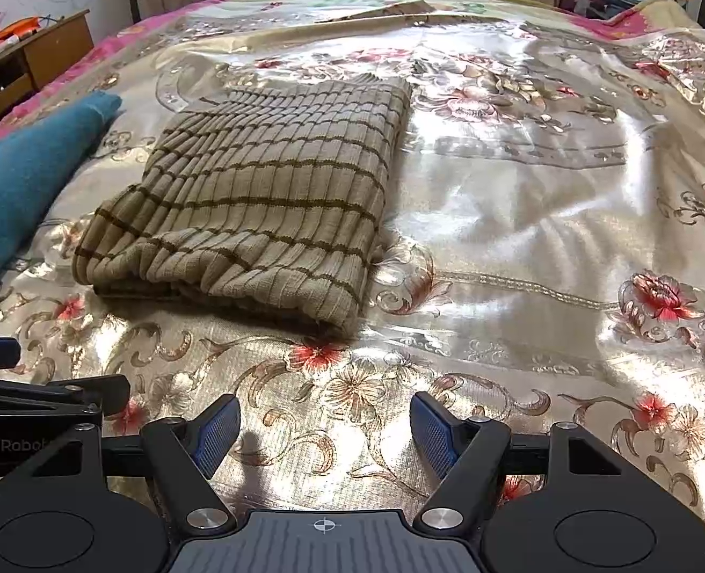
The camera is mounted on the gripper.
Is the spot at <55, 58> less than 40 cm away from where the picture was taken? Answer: nope
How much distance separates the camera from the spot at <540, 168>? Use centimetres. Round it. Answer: about 31 cm
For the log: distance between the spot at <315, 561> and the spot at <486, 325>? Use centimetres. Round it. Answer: about 18 cm
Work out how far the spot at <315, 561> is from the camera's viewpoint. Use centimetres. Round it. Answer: about 5 cm
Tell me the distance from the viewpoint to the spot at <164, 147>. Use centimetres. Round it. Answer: about 25 cm
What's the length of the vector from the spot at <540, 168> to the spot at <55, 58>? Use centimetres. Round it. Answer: about 160 cm
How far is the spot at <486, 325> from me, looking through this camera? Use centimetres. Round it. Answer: about 21 cm
